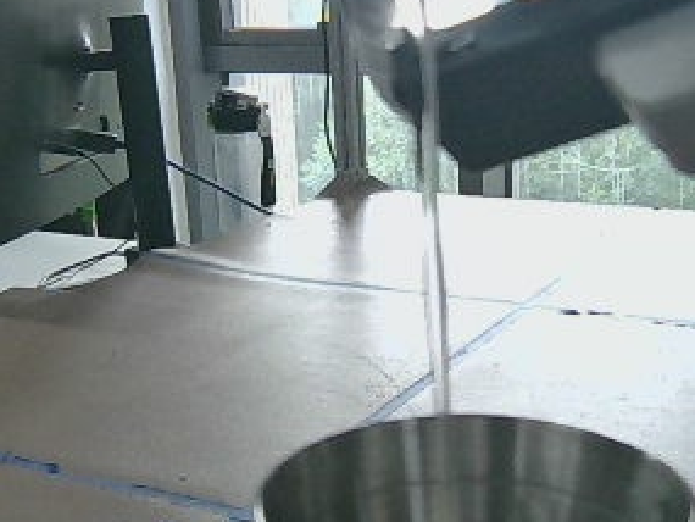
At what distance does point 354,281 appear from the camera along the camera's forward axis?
3.375 feet

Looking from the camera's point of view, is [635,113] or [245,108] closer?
[635,113]

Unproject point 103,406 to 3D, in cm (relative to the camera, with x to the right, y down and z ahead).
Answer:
(-16.1, 9.6, 75.3)

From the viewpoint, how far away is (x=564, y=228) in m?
1.20

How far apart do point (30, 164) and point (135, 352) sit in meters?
0.34

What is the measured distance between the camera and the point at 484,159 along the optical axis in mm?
179

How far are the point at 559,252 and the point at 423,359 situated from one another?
32.8 cm

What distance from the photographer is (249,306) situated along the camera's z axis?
0.96 metres

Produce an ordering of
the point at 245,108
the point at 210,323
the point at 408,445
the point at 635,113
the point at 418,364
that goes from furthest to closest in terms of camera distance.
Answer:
1. the point at 245,108
2. the point at 210,323
3. the point at 418,364
4. the point at 408,445
5. the point at 635,113

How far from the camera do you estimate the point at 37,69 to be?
111.3cm

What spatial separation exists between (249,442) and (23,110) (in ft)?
1.78

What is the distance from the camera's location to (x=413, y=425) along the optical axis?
0.21 m

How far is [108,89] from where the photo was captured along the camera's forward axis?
4.199ft

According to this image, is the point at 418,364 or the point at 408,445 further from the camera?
the point at 418,364

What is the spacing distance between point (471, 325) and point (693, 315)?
0.17 meters

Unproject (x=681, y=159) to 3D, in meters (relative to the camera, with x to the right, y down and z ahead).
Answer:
(0.044, -0.013, 0.147)

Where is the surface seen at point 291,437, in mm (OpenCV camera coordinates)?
(-34, 108, 689)

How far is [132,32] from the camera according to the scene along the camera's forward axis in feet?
3.85

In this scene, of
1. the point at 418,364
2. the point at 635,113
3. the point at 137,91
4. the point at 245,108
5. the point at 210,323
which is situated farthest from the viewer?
the point at 245,108

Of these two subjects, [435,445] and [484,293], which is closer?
[435,445]

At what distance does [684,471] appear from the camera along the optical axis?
24.33 inches

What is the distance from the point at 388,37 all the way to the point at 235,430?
54.6cm

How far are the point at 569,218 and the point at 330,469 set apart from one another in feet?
3.50
